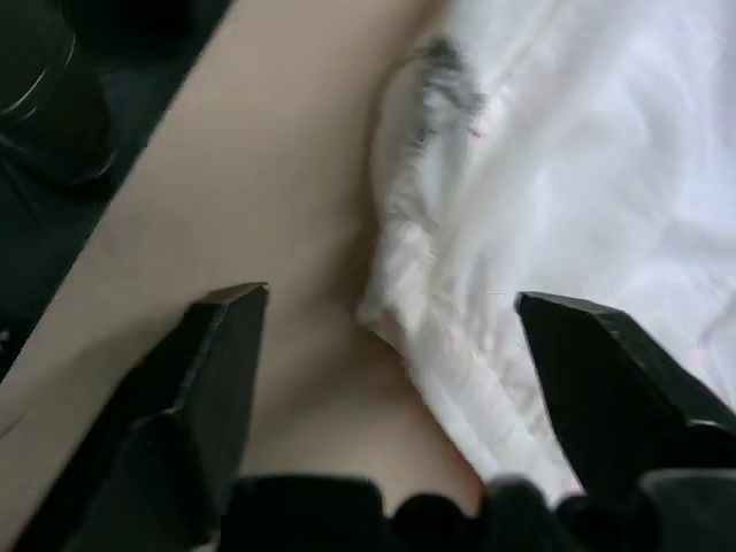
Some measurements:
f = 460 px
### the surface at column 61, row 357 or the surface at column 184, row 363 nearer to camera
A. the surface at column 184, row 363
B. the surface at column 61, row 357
A

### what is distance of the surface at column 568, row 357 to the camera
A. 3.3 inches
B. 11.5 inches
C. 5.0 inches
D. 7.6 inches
A

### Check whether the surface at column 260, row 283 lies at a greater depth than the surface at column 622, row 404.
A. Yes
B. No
A

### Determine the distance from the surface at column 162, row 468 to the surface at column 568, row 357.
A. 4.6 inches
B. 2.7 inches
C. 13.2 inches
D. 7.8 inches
B

